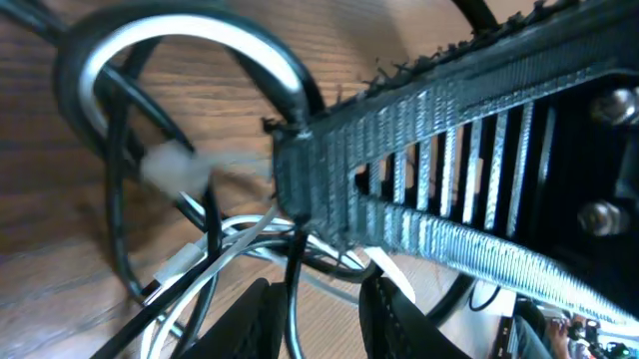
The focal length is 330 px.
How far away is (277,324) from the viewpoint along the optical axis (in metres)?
0.09

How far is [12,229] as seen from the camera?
0.10 metres

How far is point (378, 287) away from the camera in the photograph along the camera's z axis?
3.31 inches

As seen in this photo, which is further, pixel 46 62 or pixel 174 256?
pixel 174 256

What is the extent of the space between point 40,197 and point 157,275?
0.05 m

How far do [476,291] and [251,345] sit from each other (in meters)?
0.50

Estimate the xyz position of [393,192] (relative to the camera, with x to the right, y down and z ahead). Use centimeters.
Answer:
(1.4, 0.2, 6.2)

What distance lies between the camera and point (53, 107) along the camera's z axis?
0.346 feet

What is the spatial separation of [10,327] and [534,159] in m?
0.14

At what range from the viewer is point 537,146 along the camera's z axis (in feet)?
0.20

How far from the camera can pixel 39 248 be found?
0.10 meters

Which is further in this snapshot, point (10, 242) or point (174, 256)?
point (174, 256)

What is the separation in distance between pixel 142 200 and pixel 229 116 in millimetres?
59

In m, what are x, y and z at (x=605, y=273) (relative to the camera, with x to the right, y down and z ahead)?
(0.051, 0.017, 0.058)

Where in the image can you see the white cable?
(201, 253)

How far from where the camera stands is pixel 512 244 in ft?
0.20

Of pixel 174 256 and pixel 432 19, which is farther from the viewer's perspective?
pixel 432 19

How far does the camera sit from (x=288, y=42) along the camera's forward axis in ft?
0.67
